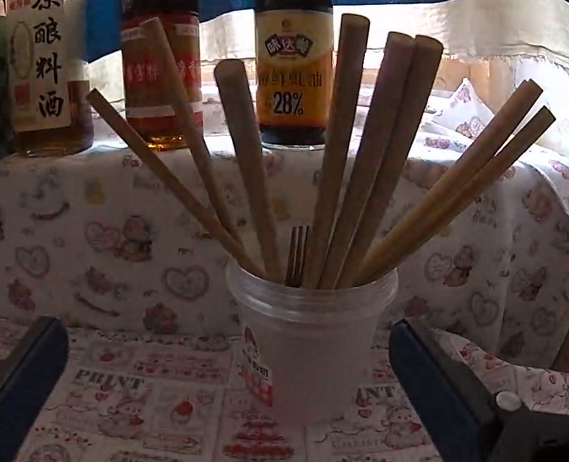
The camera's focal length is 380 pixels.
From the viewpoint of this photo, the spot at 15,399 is 0.07 m away.
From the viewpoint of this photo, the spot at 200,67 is 0.27 m away.
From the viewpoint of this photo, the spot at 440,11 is 0.27 m away.
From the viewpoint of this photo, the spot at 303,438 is 0.20 m away.
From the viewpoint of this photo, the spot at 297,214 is 0.26 m away.
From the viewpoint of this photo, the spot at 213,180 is 0.18 m away.
